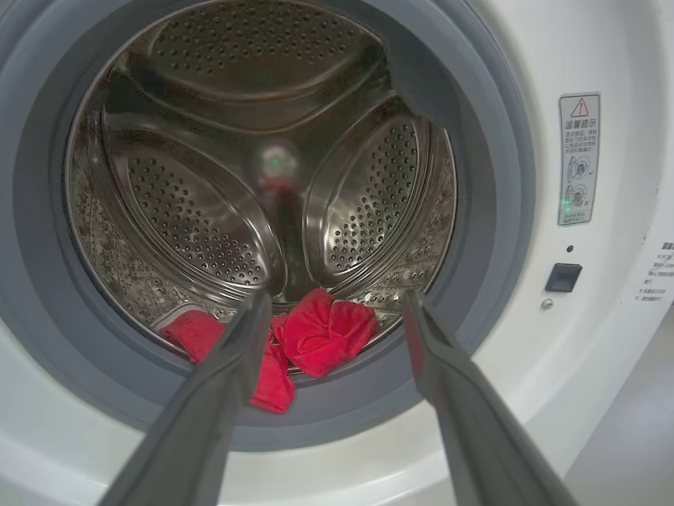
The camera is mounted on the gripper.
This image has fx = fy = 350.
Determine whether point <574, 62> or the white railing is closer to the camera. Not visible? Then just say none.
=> none
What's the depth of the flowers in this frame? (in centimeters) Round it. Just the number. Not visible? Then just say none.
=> none
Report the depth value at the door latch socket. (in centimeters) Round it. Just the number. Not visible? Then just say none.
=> 23
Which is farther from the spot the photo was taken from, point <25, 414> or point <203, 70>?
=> point <203, 70>
